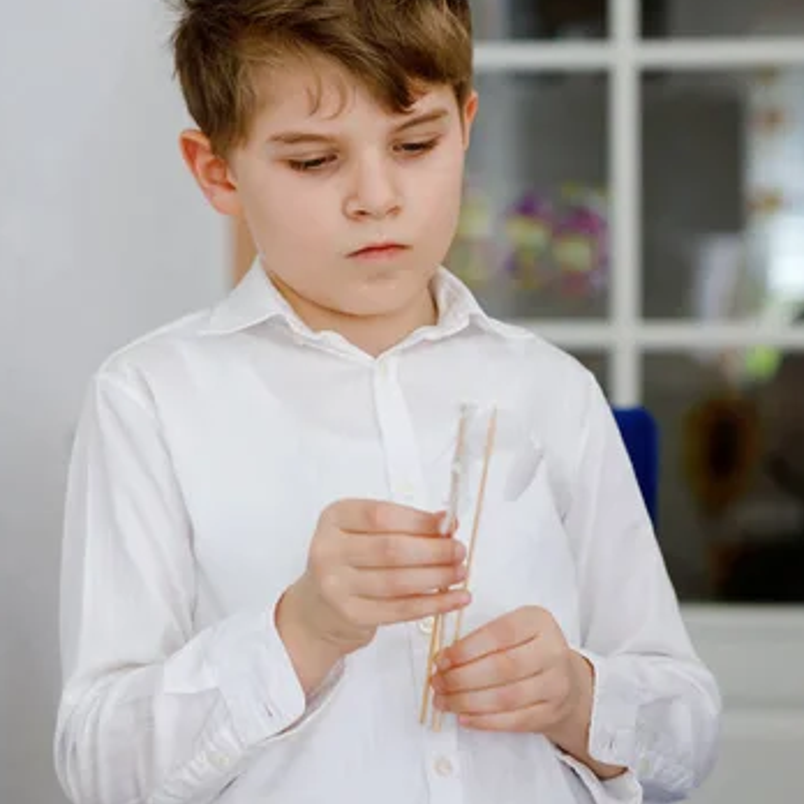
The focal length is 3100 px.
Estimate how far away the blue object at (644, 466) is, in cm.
253.1
